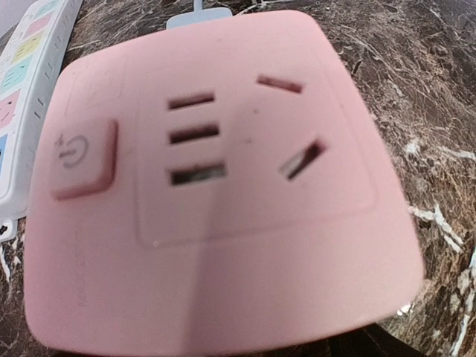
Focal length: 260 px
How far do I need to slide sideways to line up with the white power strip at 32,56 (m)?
left 0.169
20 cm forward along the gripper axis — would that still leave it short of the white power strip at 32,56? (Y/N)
N.
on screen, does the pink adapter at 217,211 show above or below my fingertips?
Above.
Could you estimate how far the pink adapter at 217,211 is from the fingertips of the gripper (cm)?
8.0
